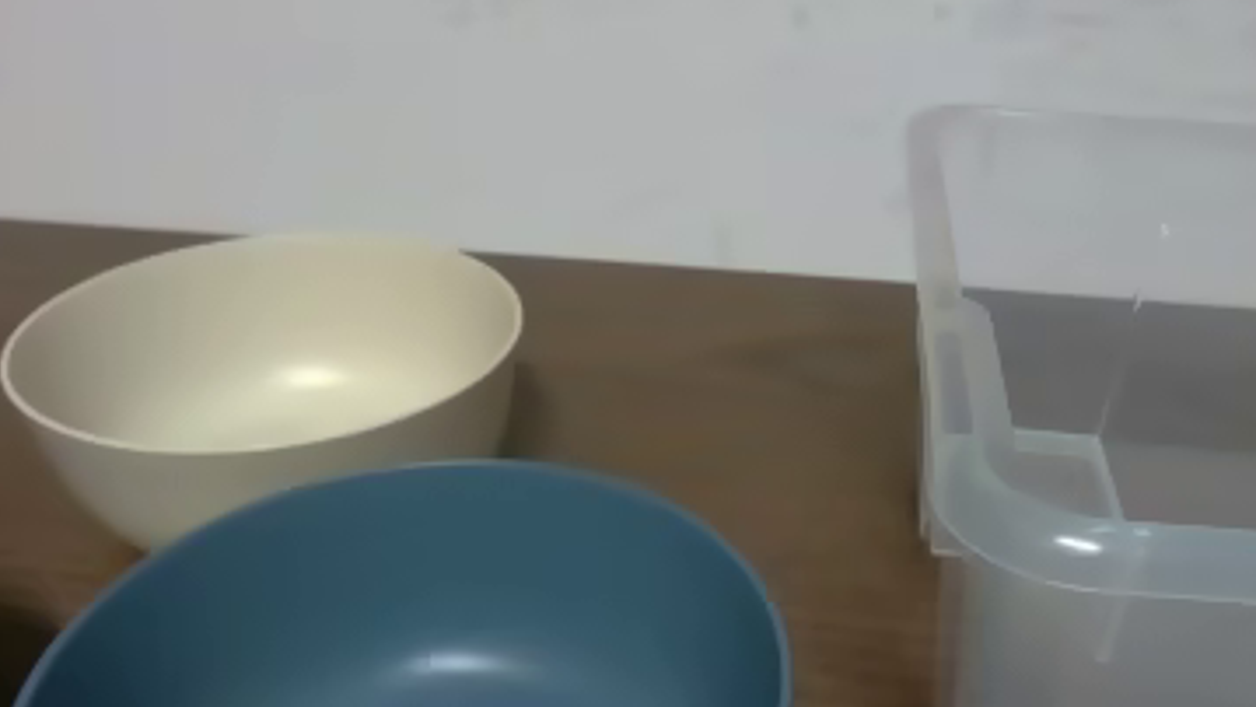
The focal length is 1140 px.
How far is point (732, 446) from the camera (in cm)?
45.6
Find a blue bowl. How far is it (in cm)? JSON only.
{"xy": [453, 656], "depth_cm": 33.7}
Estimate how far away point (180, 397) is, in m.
0.44
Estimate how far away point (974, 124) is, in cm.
39.0
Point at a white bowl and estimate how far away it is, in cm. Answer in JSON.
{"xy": [250, 365], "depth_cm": 45.6}
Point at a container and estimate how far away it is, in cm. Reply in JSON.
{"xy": [1250, 313], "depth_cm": 41.8}
